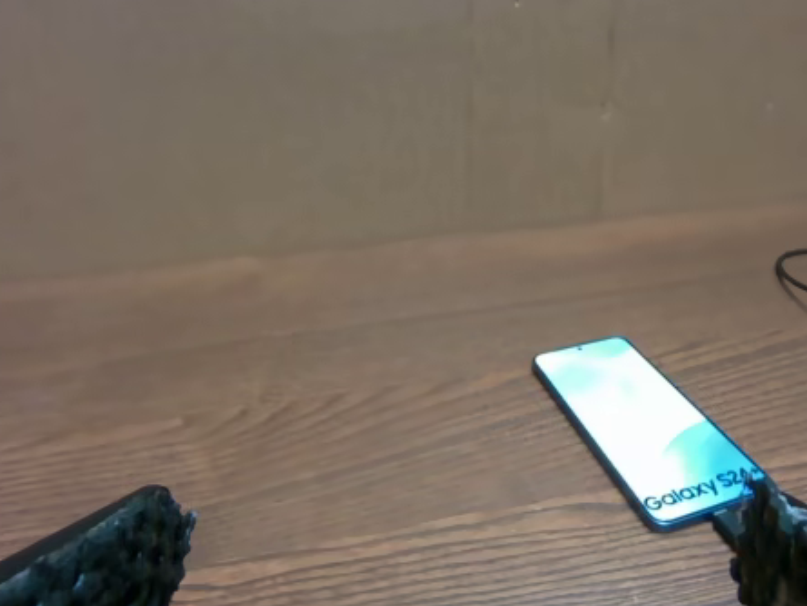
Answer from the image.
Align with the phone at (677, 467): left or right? For the phone at (677, 467), it's right.
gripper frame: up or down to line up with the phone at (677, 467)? Shift down.
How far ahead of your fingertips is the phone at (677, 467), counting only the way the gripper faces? 0.183 meters from the fingertips.
